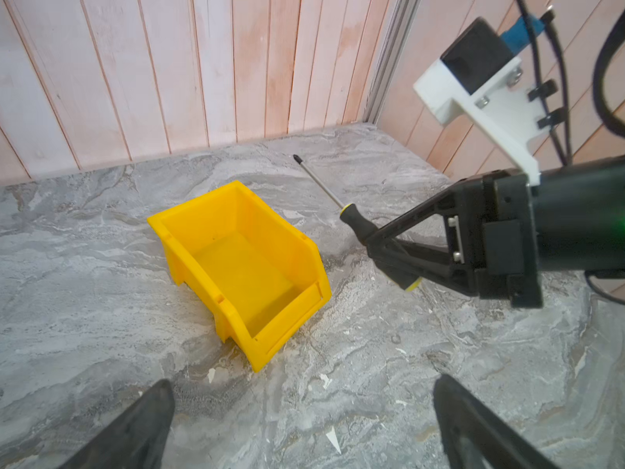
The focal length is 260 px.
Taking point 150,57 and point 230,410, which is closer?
point 230,410

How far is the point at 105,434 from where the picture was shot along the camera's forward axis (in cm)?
6.5

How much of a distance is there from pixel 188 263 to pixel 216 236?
0.114m

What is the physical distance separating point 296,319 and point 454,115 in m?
0.220

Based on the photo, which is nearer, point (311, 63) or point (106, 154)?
point (106, 154)

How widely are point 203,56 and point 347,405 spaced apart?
54.3 centimetres

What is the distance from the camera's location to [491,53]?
0.498 feet

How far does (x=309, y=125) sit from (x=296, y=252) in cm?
48.2

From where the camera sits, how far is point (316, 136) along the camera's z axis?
0.642m

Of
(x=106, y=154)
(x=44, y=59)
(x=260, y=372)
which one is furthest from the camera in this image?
(x=106, y=154)

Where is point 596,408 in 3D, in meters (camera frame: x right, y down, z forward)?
(0.344, 0.196, 0.324)

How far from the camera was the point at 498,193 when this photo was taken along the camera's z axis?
5.33 inches

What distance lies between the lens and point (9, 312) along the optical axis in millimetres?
257

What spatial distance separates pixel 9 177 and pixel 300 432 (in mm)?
539

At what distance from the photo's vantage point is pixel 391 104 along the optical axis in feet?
2.485

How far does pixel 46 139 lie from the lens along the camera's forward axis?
1.284 feet

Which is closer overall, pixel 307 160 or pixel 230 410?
pixel 230 410

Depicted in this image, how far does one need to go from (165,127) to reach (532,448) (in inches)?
22.98

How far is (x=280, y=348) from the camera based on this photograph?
0.292 m

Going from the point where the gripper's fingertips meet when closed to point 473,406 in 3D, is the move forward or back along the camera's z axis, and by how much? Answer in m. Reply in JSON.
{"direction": "back", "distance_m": 0.017}

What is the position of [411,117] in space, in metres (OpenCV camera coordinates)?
(0.267, -0.294, 0.727)

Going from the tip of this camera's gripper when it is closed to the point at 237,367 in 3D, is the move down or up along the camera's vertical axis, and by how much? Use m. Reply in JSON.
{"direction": "down", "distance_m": 0.077}

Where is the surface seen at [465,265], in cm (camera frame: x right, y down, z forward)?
(9.2, 1.8, 16.1)

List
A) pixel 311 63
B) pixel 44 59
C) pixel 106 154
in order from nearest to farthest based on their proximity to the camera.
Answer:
pixel 44 59, pixel 106 154, pixel 311 63

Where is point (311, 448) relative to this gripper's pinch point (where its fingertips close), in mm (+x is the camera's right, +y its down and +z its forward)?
(3, 131, 144)

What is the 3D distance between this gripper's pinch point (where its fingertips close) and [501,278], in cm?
12.3

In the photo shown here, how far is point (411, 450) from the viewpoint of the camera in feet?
0.831
